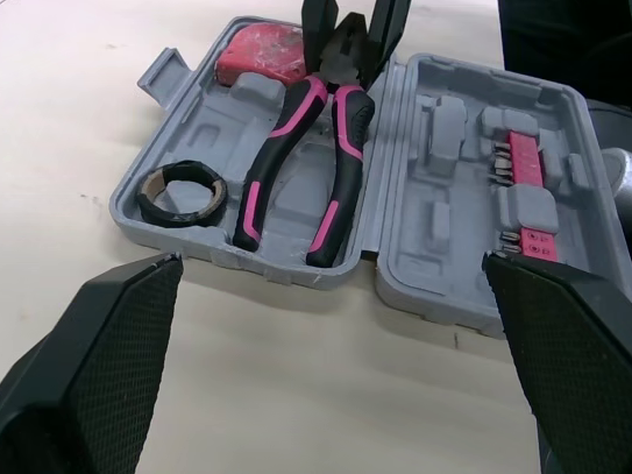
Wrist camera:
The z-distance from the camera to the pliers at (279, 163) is 22.6 cm.
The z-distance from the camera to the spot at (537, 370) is 8.4 cm.
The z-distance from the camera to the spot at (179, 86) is 26.0 cm.
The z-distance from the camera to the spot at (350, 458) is 16.8 cm.
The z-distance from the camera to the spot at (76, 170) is 24.3 cm.
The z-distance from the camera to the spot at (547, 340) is 8.0 cm.
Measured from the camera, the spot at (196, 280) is 20.6 cm away.
